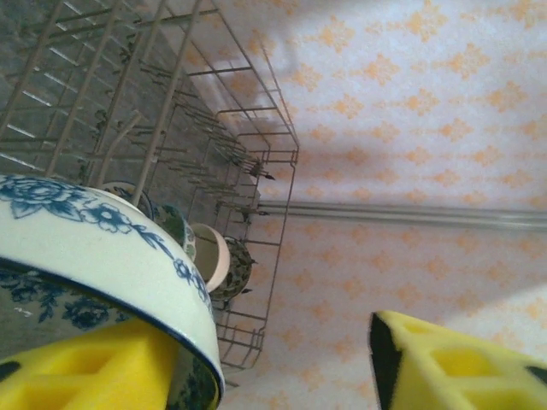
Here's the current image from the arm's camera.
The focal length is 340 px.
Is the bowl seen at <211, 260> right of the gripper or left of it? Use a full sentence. The side of the gripper that the bowl seen at <211, 260> is on is the left.
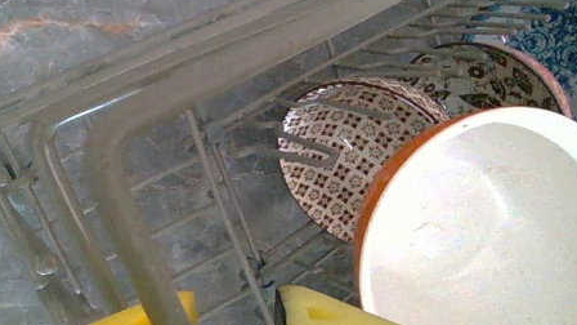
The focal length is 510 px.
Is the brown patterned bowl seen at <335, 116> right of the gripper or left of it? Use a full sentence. The side of the gripper that the brown patterned bowl seen at <335, 116> is on is the right.
